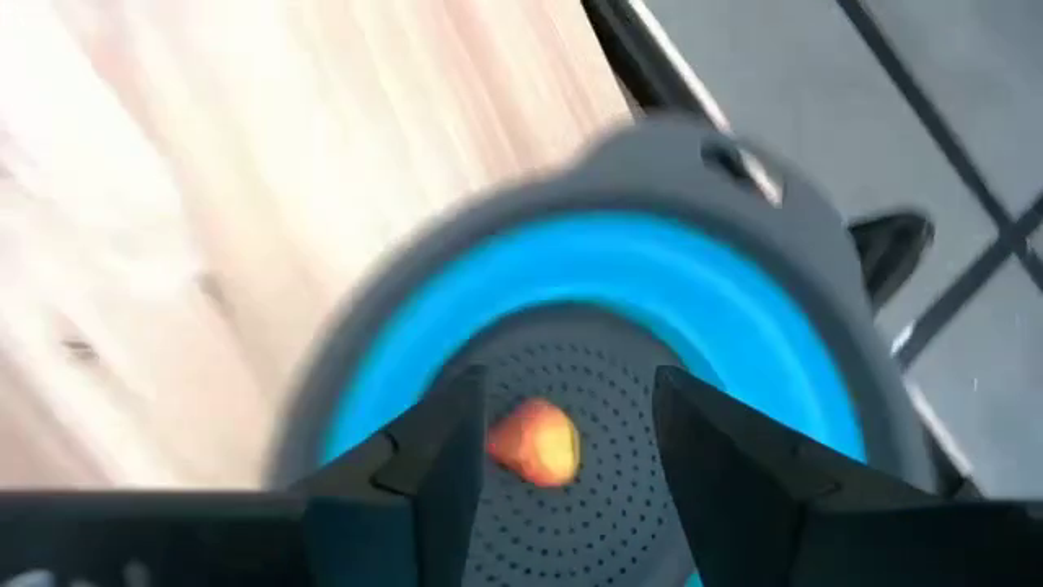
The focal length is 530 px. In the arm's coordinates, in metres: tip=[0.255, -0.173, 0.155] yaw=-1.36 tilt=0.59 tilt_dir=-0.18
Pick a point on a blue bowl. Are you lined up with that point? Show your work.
Blue bowl: pixel (766, 326)
Going straight down, the gripper lands at: (479, 388)
Gap right in the picture ≈ 0.098 m
Gap up in the picture ≈ 0.022 m
Picture right, in the arm's axes = (cos(yaw), sin(yaw)) = (cos(-1.36), sin(-1.36)) = (0.209, -0.978)
Picture up, in the arm's axes = (-sin(yaw), cos(yaw)) = (0.978, 0.209)
Move = gap right × picture right + gap up × picture up = 0.098 × (0.209, -0.978) + 0.022 × (0.978, 0.209) = (0.042, -0.091) m
Target = tip + move = (0.255, -0.173) + (0.042, -0.091) = (0.297, -0.264) m
Distance to move = √(0.042² + (-0.091)²) = 0.100 m
Lined up (within 0.02 m)? 0.100 ≥ 0.02, so no
